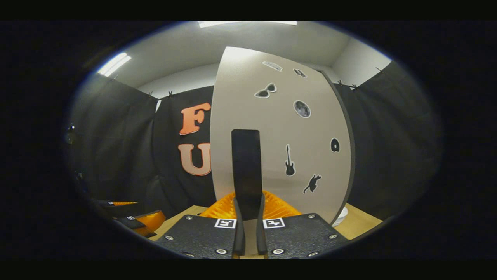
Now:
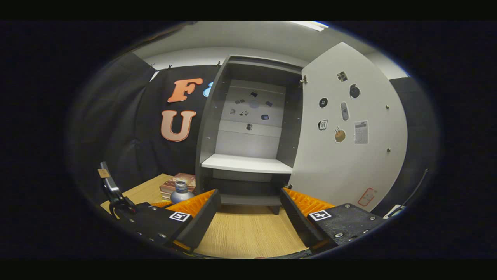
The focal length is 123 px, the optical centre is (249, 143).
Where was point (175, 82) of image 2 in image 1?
[182, 111]
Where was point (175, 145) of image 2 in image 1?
[201, 179]
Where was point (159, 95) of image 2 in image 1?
[170, 128]
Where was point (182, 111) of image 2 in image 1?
[199, 144]
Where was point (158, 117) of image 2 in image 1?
[176, 151]
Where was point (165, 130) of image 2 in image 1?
[186, 164]
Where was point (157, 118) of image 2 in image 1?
[174, 153]
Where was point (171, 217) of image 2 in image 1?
on the gripper
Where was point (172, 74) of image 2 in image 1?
[176, 102]
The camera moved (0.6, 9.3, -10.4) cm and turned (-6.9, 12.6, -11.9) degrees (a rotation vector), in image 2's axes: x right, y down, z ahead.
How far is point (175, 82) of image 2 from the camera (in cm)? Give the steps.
Same point in image 1: (182, 111)
Lens distortion: too large to triangulate
Estimated depth ≈ 84.0 cm
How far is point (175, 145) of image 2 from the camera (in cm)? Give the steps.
Same point in image 1: (201, 179)
Lens distortion: too large to triangulate
Estimated depth ≈ 88.4 cm
